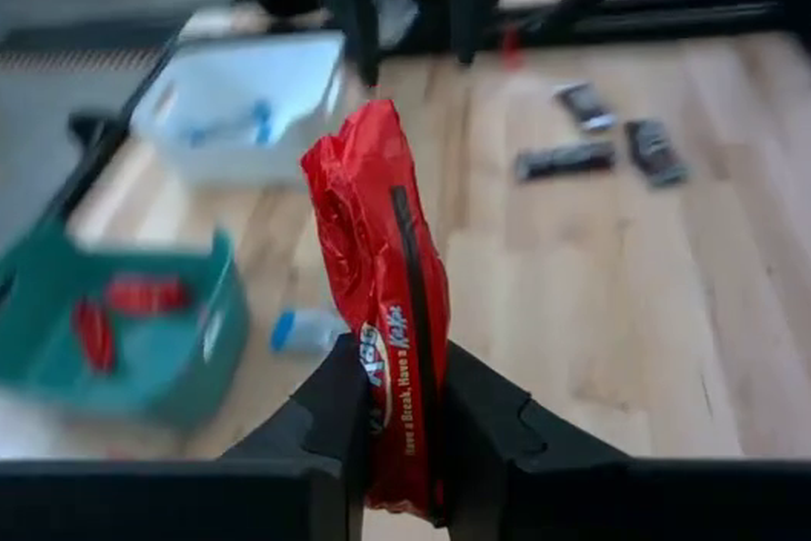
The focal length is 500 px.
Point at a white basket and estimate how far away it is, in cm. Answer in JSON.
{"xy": [281, 71], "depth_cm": 53.9}
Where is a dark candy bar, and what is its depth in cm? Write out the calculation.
Position in the image: (656, 158)
Opposite edges: (634, 163), (670, 142)
Size in the image = sqrt((670 - 634)^2 + (163 - 142)^2) = 42 px
Physical size ≈ 3.3 cm
Depth = focal length * physical size / size in the image = 500 * 3.3 / 42 = 39.3 cm
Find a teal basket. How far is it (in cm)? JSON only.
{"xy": [5, 347], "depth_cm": 38.7}
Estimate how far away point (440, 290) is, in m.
0.083
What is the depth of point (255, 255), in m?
0.447
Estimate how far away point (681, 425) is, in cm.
29.2
